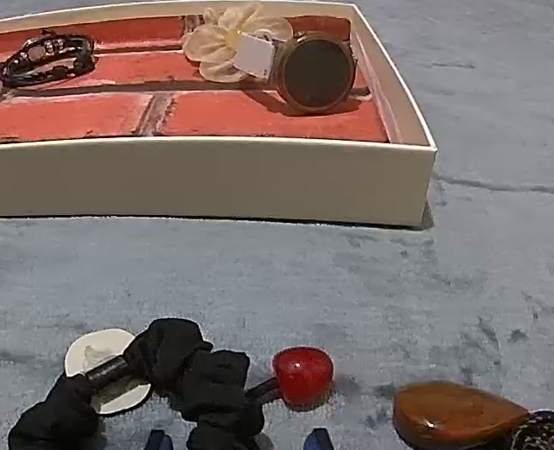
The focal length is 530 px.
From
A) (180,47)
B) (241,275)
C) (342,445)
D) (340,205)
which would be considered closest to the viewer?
(342,445)

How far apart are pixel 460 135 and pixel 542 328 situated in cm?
14.2

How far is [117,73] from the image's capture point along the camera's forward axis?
33.4 cm

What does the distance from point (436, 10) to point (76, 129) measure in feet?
1.390

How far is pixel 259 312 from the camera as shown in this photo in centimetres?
16.4

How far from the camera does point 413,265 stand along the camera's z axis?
0.613 feet

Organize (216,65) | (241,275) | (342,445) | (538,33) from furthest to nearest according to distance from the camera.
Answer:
(538,33), (216,65), (241,275), (342,445)

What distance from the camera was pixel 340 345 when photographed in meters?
0.155

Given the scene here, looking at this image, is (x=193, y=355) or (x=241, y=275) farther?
(x=241, y=275)

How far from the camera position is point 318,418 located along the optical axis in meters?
0.133

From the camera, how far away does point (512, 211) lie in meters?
0.221

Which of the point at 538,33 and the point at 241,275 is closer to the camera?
the point at 241,275

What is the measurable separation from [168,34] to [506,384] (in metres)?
0.345

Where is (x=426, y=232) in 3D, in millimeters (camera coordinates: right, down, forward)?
(58, 2, 204)

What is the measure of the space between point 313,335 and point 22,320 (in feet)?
0.301

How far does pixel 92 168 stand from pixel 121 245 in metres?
0.031

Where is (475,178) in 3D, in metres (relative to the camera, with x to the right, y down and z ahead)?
(0.094, -0.024, 0.242)

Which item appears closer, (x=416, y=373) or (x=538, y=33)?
(x=416, y=373)

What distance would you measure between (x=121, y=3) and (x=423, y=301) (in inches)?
19.15

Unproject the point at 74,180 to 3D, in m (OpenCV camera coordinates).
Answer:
(-0.075, -0.019, 0.191)

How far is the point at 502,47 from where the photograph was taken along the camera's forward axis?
43.9 centimetres

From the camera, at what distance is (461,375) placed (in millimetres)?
148

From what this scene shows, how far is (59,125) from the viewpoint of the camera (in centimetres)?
27.0
